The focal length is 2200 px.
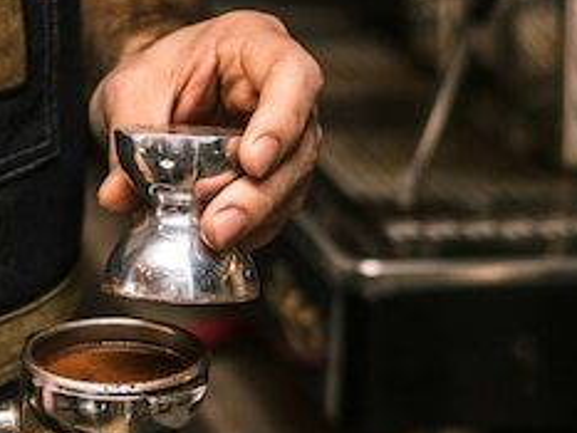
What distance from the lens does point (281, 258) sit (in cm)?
164

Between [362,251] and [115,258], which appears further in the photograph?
[362,251]

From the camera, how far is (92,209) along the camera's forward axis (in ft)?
7.42

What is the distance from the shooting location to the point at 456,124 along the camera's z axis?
189 cm

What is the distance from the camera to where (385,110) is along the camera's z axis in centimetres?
194

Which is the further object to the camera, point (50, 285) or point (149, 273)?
point (50, 285)

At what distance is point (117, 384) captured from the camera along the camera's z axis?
93 centimetres

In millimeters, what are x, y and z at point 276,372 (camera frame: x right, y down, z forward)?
(-11, 134, 1884)

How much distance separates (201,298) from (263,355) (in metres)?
0.94

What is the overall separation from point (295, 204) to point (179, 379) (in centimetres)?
18

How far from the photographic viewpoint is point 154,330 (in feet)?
3.27

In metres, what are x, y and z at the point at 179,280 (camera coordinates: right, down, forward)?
(-0.05, 0.03, 0.99)

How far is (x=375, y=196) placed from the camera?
1653 mm

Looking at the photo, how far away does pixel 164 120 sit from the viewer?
1.15m

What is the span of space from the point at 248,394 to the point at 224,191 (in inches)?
33.1

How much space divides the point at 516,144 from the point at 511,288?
334 mm

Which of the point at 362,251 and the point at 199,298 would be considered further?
the point at 362,251

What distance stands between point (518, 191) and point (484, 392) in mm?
229

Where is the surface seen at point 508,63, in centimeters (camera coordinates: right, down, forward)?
(19, -13, 186)

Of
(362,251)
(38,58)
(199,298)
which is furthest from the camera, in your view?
(362,251)

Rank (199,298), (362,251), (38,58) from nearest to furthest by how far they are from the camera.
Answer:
(199,298) → (38,58) → (362,251)

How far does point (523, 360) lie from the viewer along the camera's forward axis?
1511 mm
